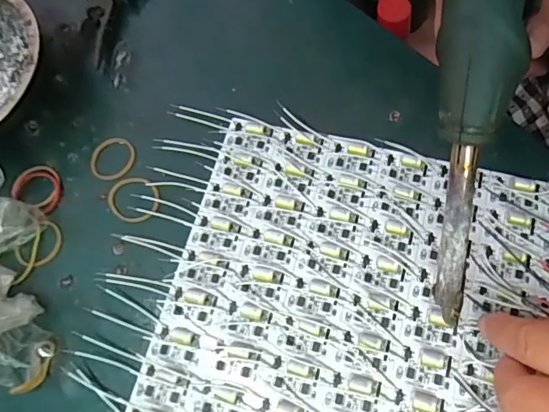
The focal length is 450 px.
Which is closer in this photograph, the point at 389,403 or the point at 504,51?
the point at 504,51

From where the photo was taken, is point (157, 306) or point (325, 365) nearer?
point (325, 365)

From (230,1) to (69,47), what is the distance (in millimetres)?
122

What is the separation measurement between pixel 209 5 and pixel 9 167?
174 millimetres

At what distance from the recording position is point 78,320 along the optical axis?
0.298 m

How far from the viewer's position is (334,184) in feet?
0.939

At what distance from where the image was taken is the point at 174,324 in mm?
284

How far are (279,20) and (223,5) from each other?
0.140ft

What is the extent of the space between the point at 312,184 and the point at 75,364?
0.169 meters

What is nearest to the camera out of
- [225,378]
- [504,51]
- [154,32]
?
[504,51]

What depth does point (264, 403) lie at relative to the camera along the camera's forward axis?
259mm

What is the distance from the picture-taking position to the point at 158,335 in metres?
0.285

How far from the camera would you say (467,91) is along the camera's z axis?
181 millimetres

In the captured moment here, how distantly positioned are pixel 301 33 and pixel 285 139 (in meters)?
0.082

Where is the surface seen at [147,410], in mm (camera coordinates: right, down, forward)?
(-67, 113, 275)

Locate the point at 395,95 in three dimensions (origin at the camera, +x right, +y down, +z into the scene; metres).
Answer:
(0.082, -0.075, 0.294)

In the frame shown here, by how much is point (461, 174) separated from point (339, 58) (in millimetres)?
148

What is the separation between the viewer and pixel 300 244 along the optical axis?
0.280 m

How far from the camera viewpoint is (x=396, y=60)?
0.302 meters

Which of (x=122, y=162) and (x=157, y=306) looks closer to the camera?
(x=157, y=306)

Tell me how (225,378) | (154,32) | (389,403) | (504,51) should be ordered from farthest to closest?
(154,32) → (225,378) → (389,403) → (504,51)

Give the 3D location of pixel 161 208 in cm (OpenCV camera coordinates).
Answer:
(-6.9, 0.1, 30.6)

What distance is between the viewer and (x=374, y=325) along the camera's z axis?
256 mm
